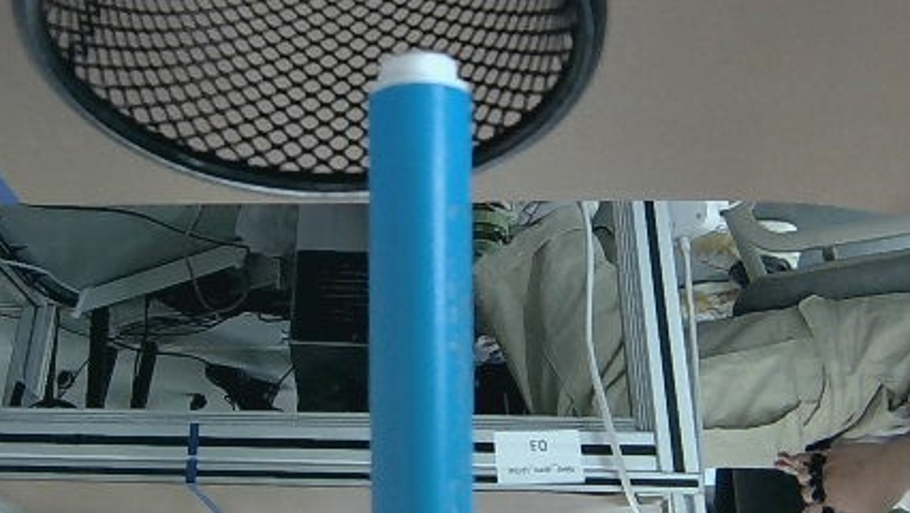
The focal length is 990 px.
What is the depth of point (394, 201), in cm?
11.7
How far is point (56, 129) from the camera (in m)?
0.449
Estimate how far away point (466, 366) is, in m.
0.118
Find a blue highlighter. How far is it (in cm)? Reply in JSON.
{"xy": [421, 385], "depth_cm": 11.6}
